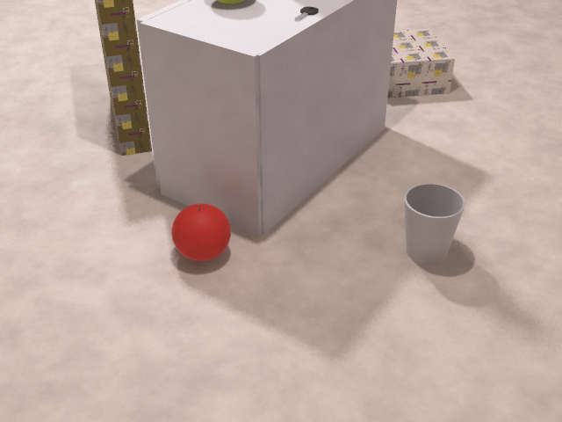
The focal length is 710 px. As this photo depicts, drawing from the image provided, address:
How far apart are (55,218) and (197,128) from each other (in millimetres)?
274

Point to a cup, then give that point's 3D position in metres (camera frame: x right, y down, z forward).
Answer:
[431, 230], at (0.204, 0.027, 0.963)

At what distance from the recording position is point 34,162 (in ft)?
4.034

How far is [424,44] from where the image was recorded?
1445 mm

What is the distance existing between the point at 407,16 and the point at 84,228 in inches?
41.57

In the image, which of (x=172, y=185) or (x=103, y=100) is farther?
(x=103, y=100)

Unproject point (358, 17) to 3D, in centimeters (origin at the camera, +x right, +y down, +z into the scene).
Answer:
(11.9, -29.6, 108.3)

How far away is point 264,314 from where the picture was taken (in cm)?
93.2

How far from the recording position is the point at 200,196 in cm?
109.6

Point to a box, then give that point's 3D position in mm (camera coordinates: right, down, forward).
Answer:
(419, 64), at (270, -286, 1386)

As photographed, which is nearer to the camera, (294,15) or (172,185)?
(294,15)

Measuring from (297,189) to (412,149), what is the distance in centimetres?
26.9

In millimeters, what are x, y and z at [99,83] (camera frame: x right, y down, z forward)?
(-376, -263, 1471)

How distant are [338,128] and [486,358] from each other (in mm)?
454

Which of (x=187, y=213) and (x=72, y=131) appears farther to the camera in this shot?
(x=72, y=131)

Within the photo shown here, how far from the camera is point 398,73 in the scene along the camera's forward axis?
4.560ft

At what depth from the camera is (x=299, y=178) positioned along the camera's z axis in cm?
110.2

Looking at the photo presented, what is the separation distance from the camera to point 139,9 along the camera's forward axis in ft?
5.941

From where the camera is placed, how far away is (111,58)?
1139 mm
